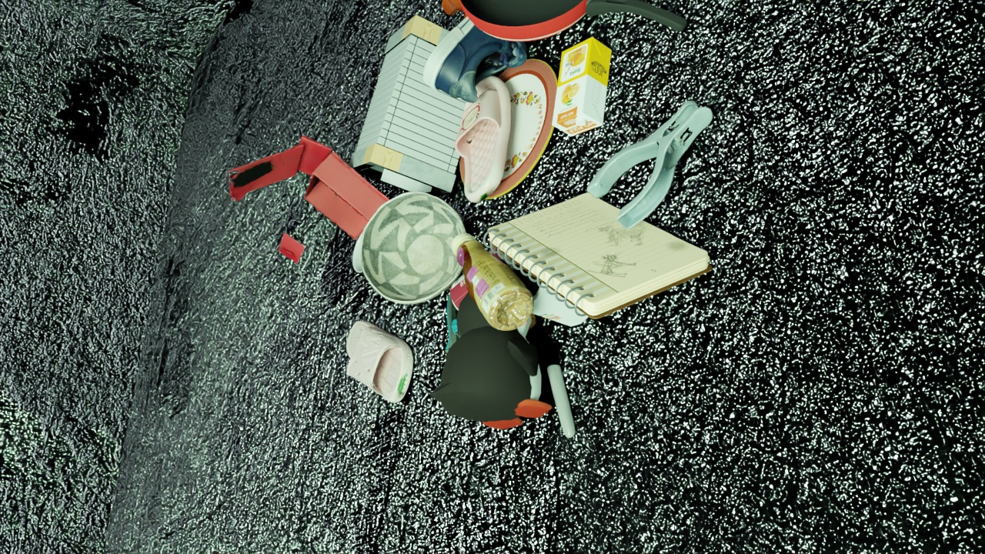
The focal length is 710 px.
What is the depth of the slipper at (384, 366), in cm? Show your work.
Edges: (346, 344), (411, 379)
Physical span across the view ≈ 12.7 cm
Span in pixels = √((411 − 346)² + (379 − 344)²) = 74 px
Distance = focal length × physical span ÷ span in pixels = 710 × 12.7 ÷ 74 = 121.9 cm
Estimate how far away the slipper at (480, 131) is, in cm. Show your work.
Edges: (493, 76), (473, 202)
Physical span across the view ≈ 19.8 cm
Span in pixels = √((493 − 473)² + (202 − 76)²) = 128 px
Distance = focal length × physical span ÷ span in pixels = 710 × 19.8 ÷ 128 = 109.8 cm
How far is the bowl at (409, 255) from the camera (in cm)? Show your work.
Edges: (352, 265), (460, 265)
Physical span across the view ≈ 17.2 cm
Span in pixels = 460 − 352 = 108 px
Distance = focal length × physical span ÷ span in pixels = 710 × 17.2 ÷ 108 = 113.1 cm
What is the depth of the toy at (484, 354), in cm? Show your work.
Edges: (467, 295), (467, 419)
Physical span across the view ≈ 15.8 cm
Span in pixels = 419 − 295 = 124 px
Distance = focal length × physical span ÷ span in pixels = 710 × 15.8 ÷ 124 = 90.5 cm
